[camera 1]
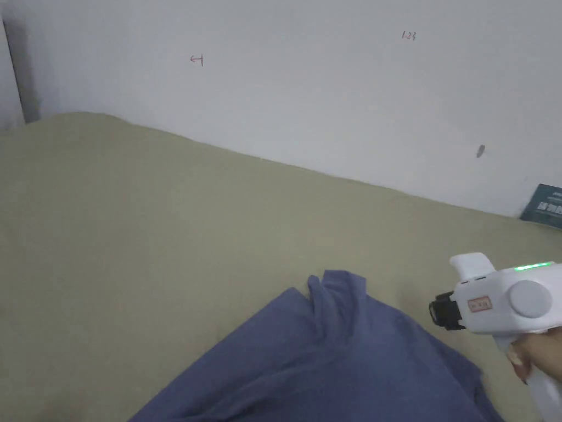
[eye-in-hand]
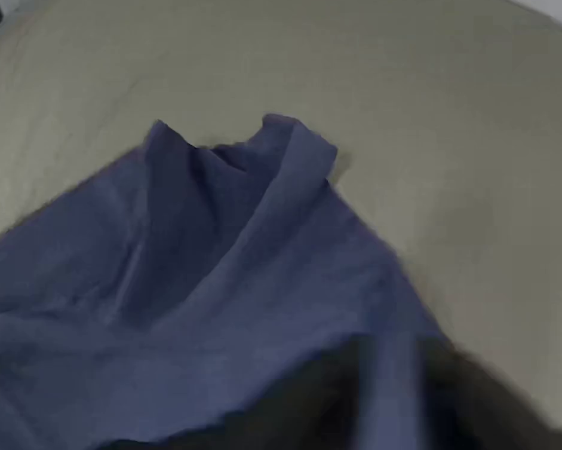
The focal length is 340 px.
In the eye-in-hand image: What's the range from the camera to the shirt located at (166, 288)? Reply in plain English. That's 8.9 in.
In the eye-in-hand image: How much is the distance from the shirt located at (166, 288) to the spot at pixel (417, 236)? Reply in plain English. Around 6.9 in.
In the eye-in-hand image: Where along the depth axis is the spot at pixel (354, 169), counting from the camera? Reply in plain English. The depth is 10.1 in.
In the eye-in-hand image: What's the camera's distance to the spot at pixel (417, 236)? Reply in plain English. 8.7 in.
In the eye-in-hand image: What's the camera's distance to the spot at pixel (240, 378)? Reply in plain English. The depth is 7.6 in.
